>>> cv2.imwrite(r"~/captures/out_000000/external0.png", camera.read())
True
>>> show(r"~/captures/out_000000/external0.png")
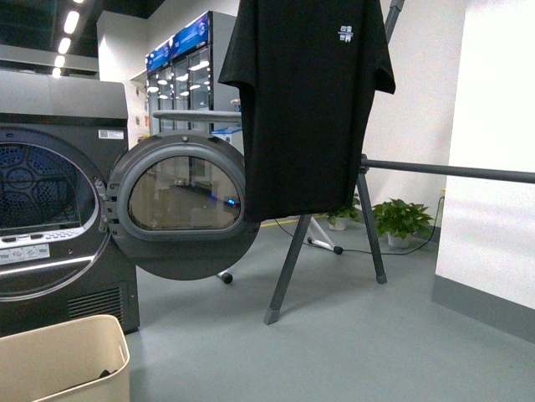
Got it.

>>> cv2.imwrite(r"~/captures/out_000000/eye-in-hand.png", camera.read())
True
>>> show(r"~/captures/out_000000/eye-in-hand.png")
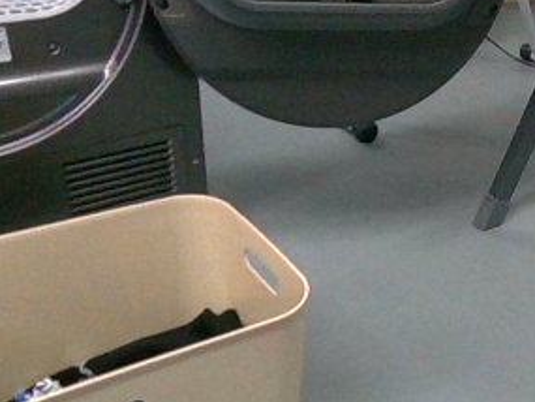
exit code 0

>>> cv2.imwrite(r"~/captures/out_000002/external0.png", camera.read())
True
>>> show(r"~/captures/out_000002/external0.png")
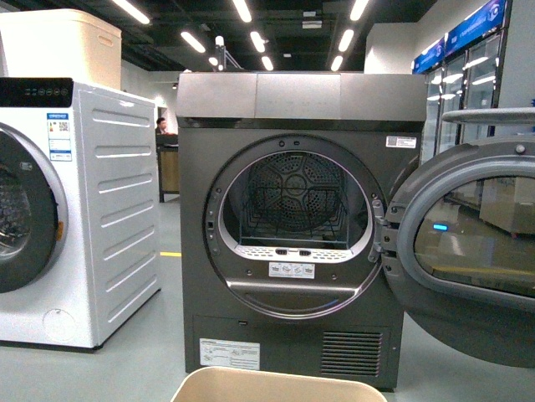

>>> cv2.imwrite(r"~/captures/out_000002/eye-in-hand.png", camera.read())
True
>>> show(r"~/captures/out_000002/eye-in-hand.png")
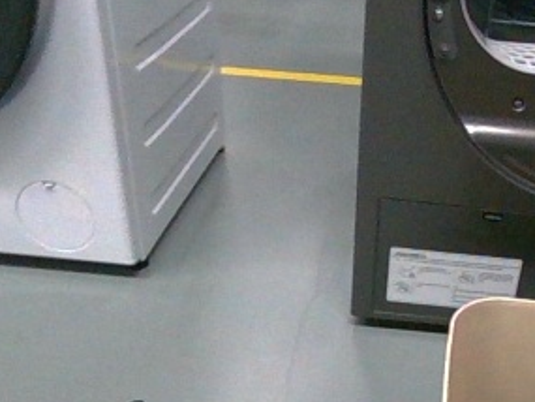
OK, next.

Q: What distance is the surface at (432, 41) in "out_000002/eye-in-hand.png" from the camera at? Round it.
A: Roughly 84cm.
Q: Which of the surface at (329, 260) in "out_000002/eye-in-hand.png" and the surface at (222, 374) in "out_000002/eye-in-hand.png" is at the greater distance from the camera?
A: The surface at (329, 260) in "out_000002/eye-in-hand.png".
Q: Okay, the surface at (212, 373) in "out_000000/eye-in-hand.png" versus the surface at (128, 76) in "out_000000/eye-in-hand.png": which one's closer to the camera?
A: The surface at (212, 373) in "out_000000/eye-in-hand.png".
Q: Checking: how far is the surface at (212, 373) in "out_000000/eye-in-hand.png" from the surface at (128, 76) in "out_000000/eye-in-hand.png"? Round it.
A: Roughly 52cm.
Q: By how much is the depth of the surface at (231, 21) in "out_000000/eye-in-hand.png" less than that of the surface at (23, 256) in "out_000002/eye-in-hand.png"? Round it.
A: 24cm.
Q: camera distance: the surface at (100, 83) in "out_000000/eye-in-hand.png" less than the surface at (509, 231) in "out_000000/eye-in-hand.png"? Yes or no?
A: Yes.
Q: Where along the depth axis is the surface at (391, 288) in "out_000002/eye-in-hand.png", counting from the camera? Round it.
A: Roughly 99cm.
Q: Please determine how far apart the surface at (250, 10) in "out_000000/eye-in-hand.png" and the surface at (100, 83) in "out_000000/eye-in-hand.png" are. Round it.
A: Roughly 21cm.
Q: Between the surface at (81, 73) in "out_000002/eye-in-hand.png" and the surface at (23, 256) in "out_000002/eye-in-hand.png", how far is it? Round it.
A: Roughly 34cm.
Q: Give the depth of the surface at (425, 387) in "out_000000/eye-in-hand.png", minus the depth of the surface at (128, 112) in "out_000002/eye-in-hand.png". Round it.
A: -18cm.
